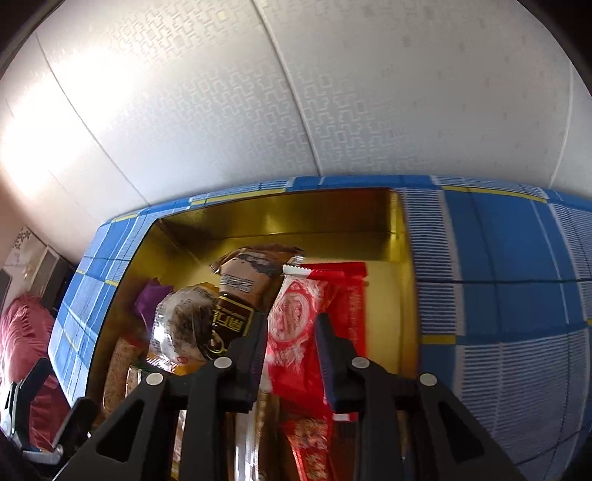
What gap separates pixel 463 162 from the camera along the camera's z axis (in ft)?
0.704

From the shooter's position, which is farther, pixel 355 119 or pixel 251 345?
pixel 355 119

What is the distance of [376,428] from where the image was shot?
4.6 cm

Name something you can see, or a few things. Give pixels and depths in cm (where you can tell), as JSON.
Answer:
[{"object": "red-and-white packet", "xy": [292, 326]}, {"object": "brown packet", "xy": [237, 292], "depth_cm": 16.6}, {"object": "red pack", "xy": [352, 300]}]

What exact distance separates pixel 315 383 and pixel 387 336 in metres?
0.066

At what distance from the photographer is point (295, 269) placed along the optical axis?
164 mm

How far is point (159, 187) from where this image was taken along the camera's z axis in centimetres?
40.2

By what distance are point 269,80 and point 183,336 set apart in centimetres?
27.6

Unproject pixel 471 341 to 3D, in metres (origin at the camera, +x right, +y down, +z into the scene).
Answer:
(0.132, 0.061, 0.119)

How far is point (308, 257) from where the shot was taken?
0.207 metres

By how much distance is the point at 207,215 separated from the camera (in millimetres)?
237

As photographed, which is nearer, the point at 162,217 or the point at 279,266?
the point at 279,266

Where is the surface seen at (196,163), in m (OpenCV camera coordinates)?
(-0.159, -0.157, 0.333)

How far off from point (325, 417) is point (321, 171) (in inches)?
11.44

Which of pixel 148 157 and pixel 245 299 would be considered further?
pixel 148 157

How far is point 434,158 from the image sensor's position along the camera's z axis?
0.229 m

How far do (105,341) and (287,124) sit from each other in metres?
0.340

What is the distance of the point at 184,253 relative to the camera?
0.273 m
